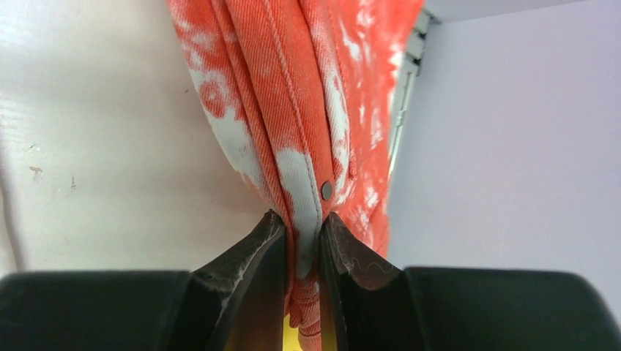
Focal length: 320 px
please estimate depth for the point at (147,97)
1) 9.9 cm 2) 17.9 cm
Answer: 2)
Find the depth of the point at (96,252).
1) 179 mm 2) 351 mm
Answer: 1)
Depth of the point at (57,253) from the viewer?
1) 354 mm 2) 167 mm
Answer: 2)
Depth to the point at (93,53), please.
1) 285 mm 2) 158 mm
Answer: 2)
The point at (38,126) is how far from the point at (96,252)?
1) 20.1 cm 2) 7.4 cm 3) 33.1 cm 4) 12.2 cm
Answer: 2)
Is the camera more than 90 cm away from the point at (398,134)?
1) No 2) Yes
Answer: 1)
